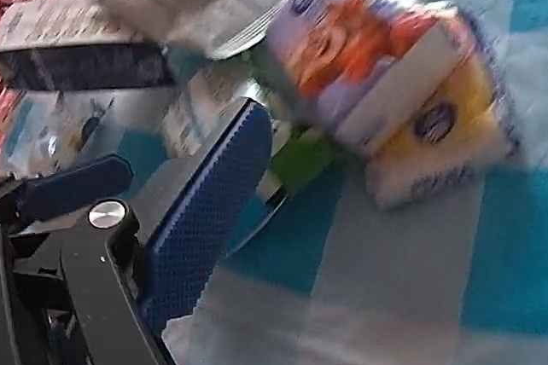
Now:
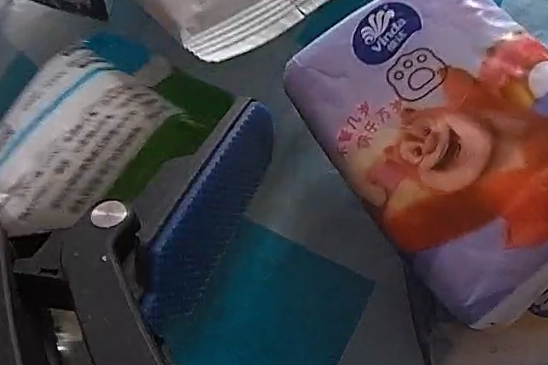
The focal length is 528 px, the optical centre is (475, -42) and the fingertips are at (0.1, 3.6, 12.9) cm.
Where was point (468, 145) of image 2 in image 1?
[335, 39]
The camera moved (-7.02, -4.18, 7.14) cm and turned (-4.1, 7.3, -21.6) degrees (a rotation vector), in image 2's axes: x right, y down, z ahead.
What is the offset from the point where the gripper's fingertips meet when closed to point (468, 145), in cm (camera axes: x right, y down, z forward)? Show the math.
Match in image 1: (335, 39)
Lens distortion: small
Without the rotation = (335, 39) rotated by (4.1, -7.3, 21.6) degrees = (248, -68)
Shift in x = 248 - 468 = -220 px
Pixels from centre = 248 - 475 = -227 px
Depth = (focal length * move right - pixels from centre * move ahead) / shift = (528 * (-7.02) - (-227) * 7.14) / (-220) = (-3706.56 - (-1620.78)) / (-220) = -2085.78 / (-220) = 9.5 cm
Right of the camera = (x - centre x) * depth / focal length = (468 - 475) * 9.5 / 528 = -0.1 cm
Down from the camera = (y - centre y) * depth / focal length = (145 - (-42)) * 9.5 / 528 = 3.4 cm
From the fingertips = (right, down, depth) - fingertips = (-0.1, 3.4, 9.5) - (0.1, 3.6, 12.9) = (-0.2, -0.2, -3.4) cm
If I closed now, would that point be between the fingertips? maybe
